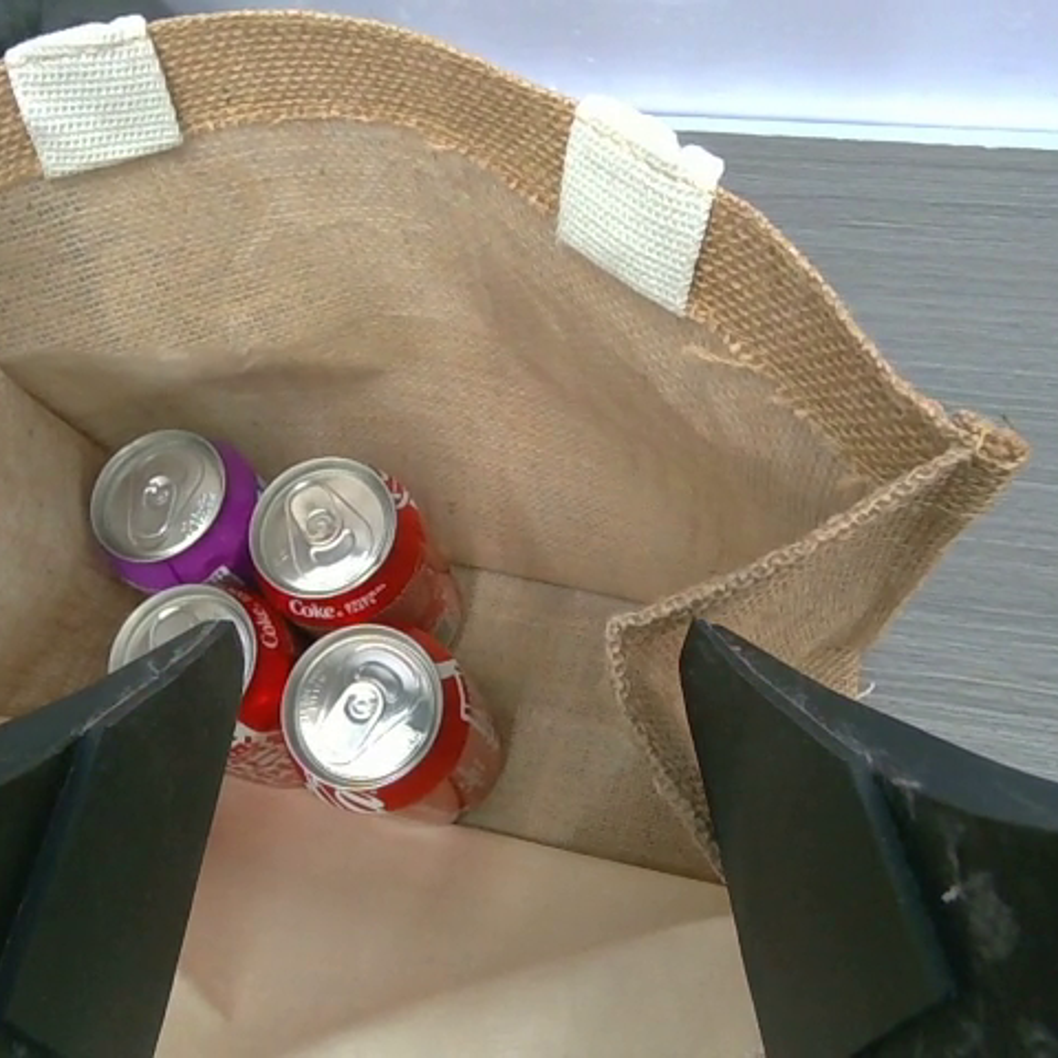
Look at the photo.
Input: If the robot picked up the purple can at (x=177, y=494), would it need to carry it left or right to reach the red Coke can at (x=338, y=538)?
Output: right
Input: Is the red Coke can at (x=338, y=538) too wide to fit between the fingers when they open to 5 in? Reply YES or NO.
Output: NO
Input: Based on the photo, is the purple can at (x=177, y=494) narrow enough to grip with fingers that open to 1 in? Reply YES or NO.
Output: NO
